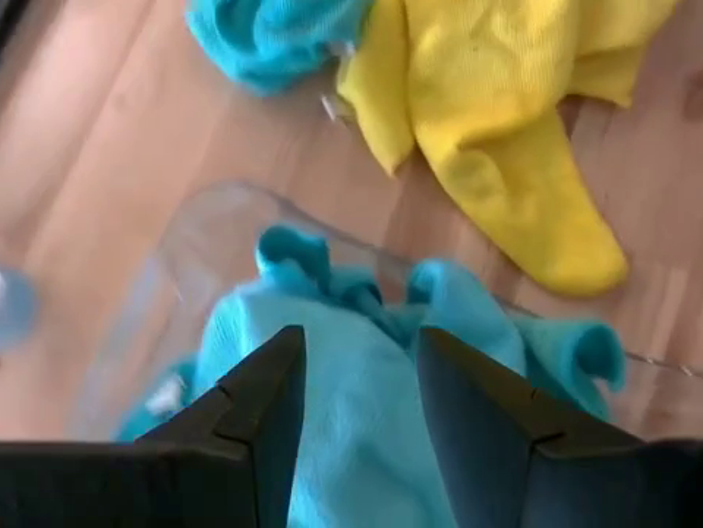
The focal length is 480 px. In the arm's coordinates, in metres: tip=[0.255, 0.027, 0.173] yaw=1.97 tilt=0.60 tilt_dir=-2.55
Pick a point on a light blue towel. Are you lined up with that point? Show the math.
Light blue towel: pixel (368, 477)
Where the gripper would land if lowered straight down: (375, 363)
Offset right in the image ≈ -0.003 m
Offset up in the image ≈ -0.036 m
Image right, in the arm's axes = (cos(yaw), sin(yaw)) = (cos(1.97), sin(1.97)) = (-0.389, 0.921)
Image up, in the arm's axes = (-sin(yaw), cos(yaw)) = (-0.921, -0.389)
Move = offset right · image right + offset up · image up = -0.003 · (-0.389, 0.921) + (-0.036) · (-0.921, -0.389) = (0.034, 0.011) m
Target = tip + move = (0.255, 0.027) + (0.034, 0.011) = (0.289, 0.038) m
Distance to move = √(0.034² + 0.011²) = 0.036 m
Lined up (within 0.02 m)? 0.036 ≥ 0.02, so no
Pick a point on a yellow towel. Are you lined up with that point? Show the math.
Yellow towel: pixel (462, 71)
Where the gripper would land if lowered straight down: (375, 363)
Offset right in the image ≈ 0.055 m
Offset up in the image ≈ 0.180 m
Image right, in the arm's axes = (cos(yaw), sin(yaw)) = (cos(1.97), sin(1.97)) = (-0.389, 0.921)
Image up, in the arm's axes = (-sin(yaw), cos(yaw)) = (-0.921, -0.389)
Move = offset right · image right + offset up · image up = 0.055 · (-0.389, 0.921) + 0.180 · (-0.921, -0.389) = (-0.187, -0.019) m
Target = tip + move = (0.255, 0.027) + (-0.187, -0.019) = (0.068, 0.008) m
Distance to move = √((-0.187)² + (-0.019)²) = 0.188 m
Lined up (within 0.02 m)? 0.188 ≥ 0.02, so no
